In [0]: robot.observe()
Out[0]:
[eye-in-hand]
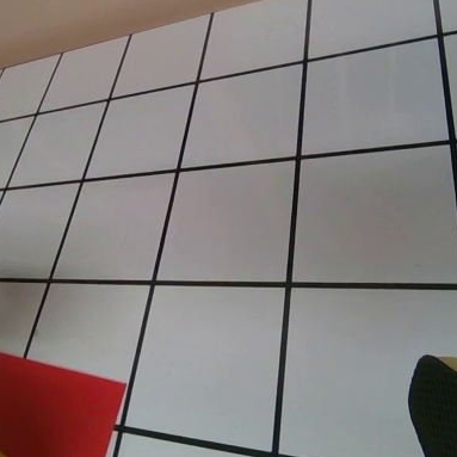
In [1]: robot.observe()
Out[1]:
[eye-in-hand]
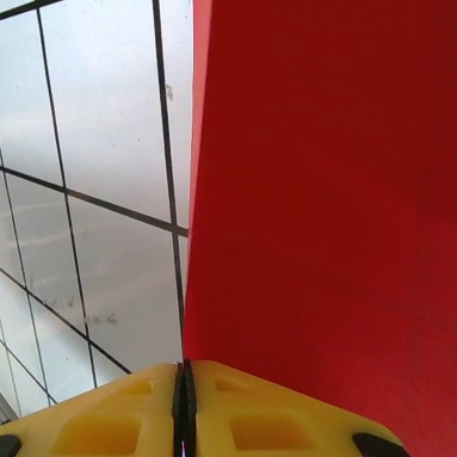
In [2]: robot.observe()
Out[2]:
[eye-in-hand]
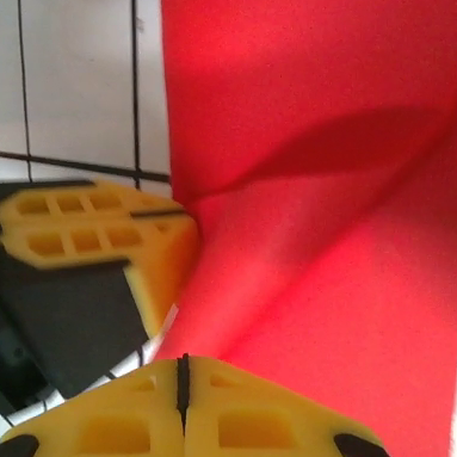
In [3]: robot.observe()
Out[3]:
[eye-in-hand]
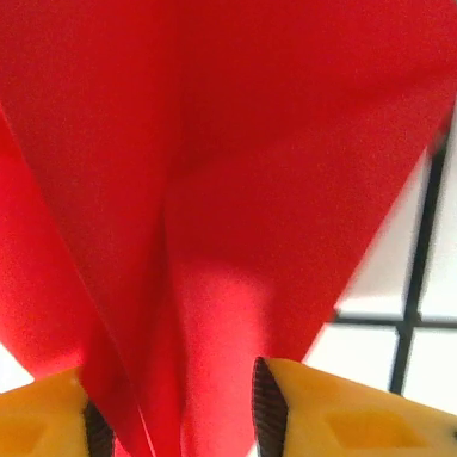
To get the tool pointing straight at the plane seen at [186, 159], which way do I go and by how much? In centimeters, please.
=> right: 0, then up: 4
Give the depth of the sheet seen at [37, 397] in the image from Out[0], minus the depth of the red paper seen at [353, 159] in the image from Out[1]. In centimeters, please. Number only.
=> 22
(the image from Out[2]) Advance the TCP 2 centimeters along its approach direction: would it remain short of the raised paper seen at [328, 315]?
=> yes
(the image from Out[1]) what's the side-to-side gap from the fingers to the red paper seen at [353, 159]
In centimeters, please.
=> right: 4
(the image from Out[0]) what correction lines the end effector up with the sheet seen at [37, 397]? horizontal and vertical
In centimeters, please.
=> left: 10, then down: 20
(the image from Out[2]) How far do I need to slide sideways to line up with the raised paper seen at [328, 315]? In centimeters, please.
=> right: 4
